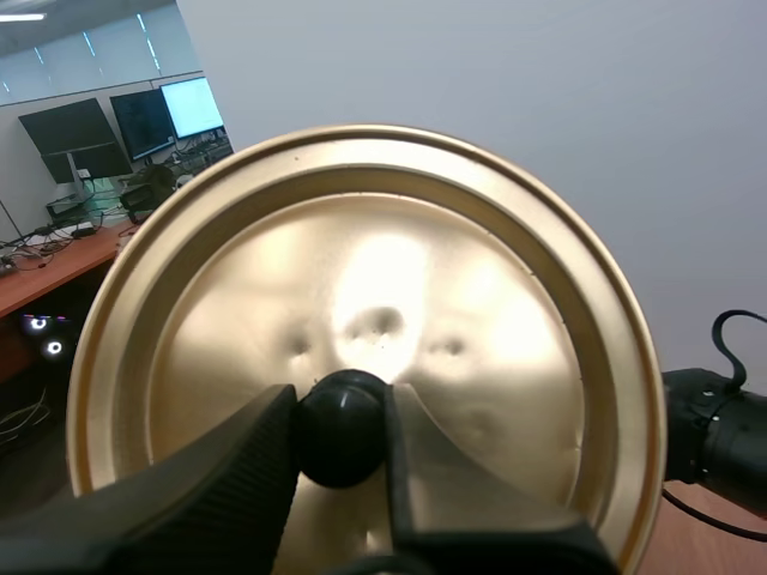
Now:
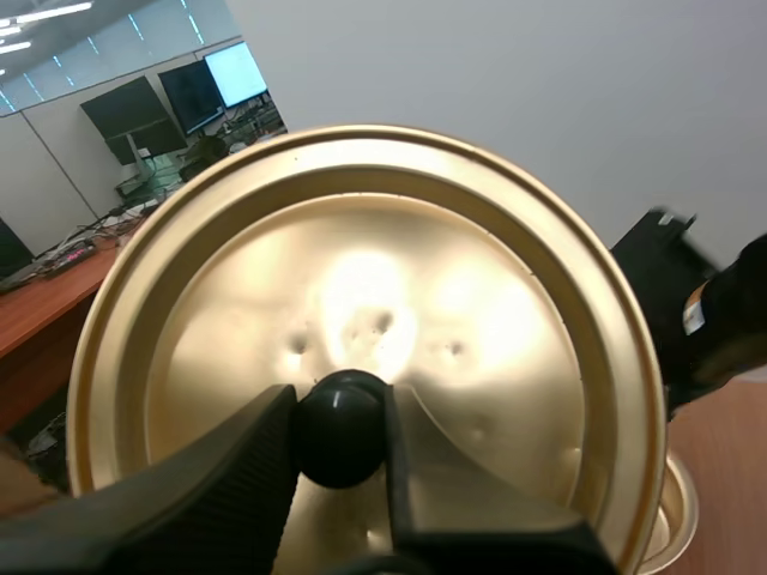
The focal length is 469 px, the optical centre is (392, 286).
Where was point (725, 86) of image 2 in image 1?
[628, 192]
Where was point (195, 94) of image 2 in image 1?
[147, 121]
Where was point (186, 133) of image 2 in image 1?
[132, 159]
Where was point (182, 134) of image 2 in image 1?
[128, 159]
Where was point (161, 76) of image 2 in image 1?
[112, 99]
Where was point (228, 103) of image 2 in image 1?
[180, 134]
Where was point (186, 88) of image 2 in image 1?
[138, 114]
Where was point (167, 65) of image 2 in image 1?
[120, 89]
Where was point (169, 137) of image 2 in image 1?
[114, 160]
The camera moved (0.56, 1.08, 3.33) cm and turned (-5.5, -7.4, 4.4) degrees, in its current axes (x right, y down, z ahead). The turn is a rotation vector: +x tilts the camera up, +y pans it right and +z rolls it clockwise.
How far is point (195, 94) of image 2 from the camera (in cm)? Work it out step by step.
Same point in image 1: (147, 121)
Lens distortion: small
Corrected for the turn = (147, 121) rotated by (5.5, 7.4, -4.4) degrees = (199, 97)
Shift in x = 199 - 195 = 4 px, too small to triangulate
Depth by eye ≈ 277.5 cm
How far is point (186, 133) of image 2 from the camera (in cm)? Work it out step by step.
Same point in image 1: (132, 159)
Lens distortion: small
Corrected for the turn = (132, 159) rotated by (5.5, 7.4, -4.4) degrees = (190, 136)
Shift in x = 190 - 186 = 4 px, too small to triangulate
Depth by eye ≈ 252.0 cm
